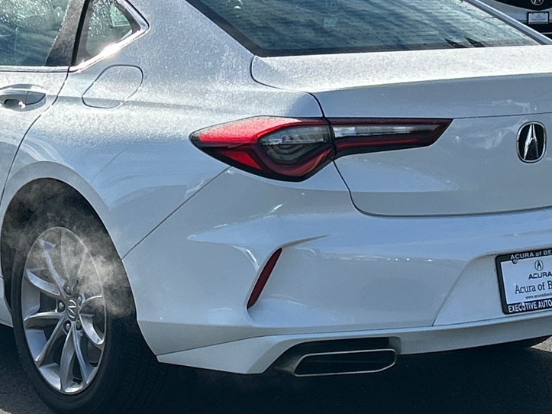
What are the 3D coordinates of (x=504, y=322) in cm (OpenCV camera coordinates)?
(67, 34, 397)

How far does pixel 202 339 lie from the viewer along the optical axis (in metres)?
3.95

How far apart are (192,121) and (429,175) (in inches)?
28.4

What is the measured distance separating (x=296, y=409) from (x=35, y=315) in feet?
3.18

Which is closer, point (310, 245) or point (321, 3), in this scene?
point (310, 245)

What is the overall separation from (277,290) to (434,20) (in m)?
1.38

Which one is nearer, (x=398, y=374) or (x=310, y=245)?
(x=310, y=245)

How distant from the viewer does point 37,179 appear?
4.37 metres

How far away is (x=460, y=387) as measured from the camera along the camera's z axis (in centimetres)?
497

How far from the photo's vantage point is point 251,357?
3883 millimetres

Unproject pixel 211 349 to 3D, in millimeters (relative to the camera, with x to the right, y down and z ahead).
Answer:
(-191, 421, 3953)

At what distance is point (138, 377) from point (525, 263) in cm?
125

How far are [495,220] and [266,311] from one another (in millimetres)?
743

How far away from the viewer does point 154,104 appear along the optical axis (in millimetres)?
4161

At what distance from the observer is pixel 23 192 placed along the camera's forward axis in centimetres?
445

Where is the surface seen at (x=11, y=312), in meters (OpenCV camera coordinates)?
(-0.92, 0.37, 4.60)

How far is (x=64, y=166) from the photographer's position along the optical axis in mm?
4238

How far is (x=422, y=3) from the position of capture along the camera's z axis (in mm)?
4898

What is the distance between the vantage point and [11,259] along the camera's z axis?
15.0ft

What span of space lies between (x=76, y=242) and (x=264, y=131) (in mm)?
868
